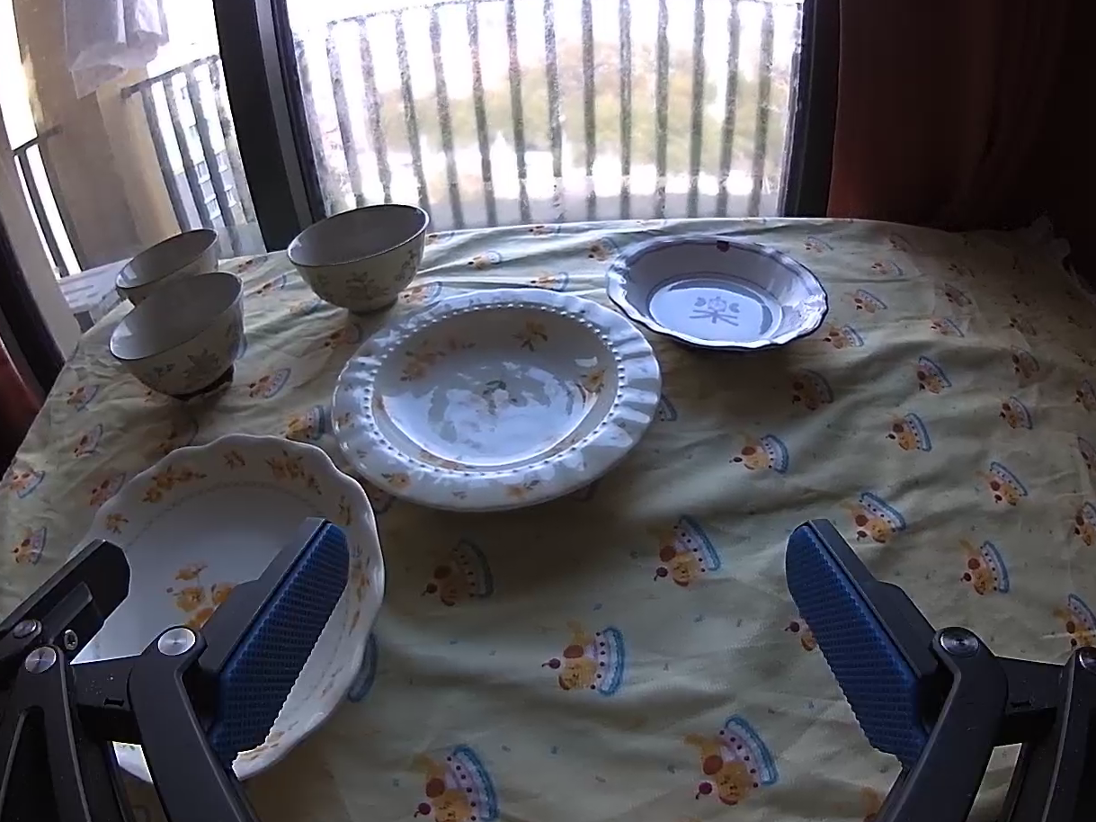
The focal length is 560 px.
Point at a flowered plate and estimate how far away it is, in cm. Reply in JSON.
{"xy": [498, 396], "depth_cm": 36.8}
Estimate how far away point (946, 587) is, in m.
0.235
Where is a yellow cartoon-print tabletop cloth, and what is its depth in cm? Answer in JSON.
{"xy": [593, 712], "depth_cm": 20.7}
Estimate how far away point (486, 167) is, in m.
0.766
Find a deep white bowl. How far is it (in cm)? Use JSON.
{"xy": [183, 310], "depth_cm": 39.9}
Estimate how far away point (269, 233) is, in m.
0.711
